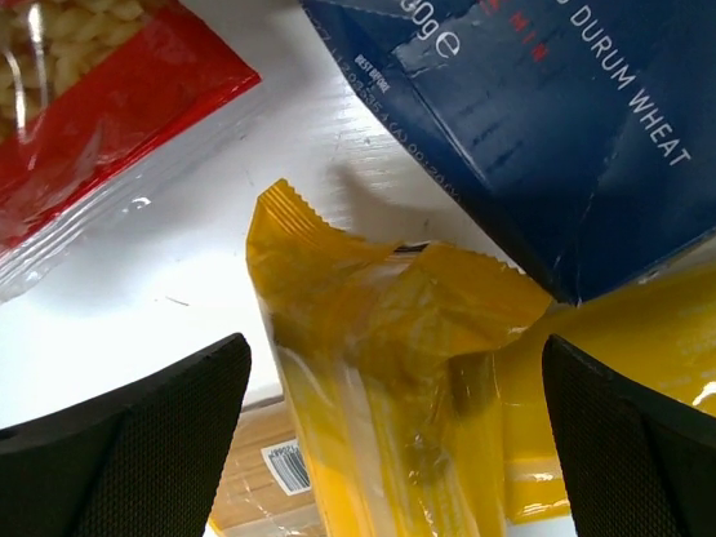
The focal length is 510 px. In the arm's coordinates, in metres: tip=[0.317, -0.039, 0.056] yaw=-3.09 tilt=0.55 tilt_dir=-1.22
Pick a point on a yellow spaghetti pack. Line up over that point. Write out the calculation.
Yellow spaghetti pack: at (388, 331)
Spot straight below the gripper: (392, 340)
Gap right in the picture ≈ 0.005 m
Gap up in the picture ≈ 0.016 m
Picture right, in the arm's axes = (cos(yaw), sin(yaw)) = (cos(-3.09), sin(-3.09)) = (-0.999, -0.052)
Picture up, in the arm's axes = (-sin(yaw), cos(yaw)) = (0.052, -0.999)
Move = gap right × picture right + gap up × picture up = 0.005 × (-0.999, -0.052) + 0.016 × (0.052, -0.999) = (-0.004, -0.016) m
New position = tip + move = (0.317, -0.039) + (-0.004, -0.016) = (0.313, -0.055) m
Length of the move = √((-0.004)² + (-0.016)²) = 0.016 m
Lined up before moving (within 0.02 m)? 0.016 < 0.02, so yes
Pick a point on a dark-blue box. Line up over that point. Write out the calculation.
Dark-blue box: at (606, 114)
Spot straight below the gripper: (392, 340)
Gap right in the picture ≈ 0.048 m
Gap up in the picture ≈ 0.065 m
Picture right, in the arm's axes = (cos(yaw), sin(yaw)) = (cos(-3.09), sin(-3.09)) = (-0.999, -0.052)
Picture up, in the arm's axes = (-sin(yaw), cos(yaw)) = (0.052, -0.999)
Move = gap right × picture right + gap up × picture up = 0.048 × (-0.999, -0.052) + 0.065 × (0.052, -0.999) = (-0.045, -0.067) m
New position = tip + move = (0.317, -0.039) + (-0.045, -0.067) = (0.272, -0.106) m
Length of the move = √((-0.045)² + (-0.067)²) = 0.081 m
Lined up before moving (within 0.02 m)? 0.081 ≥ 0.02, so no
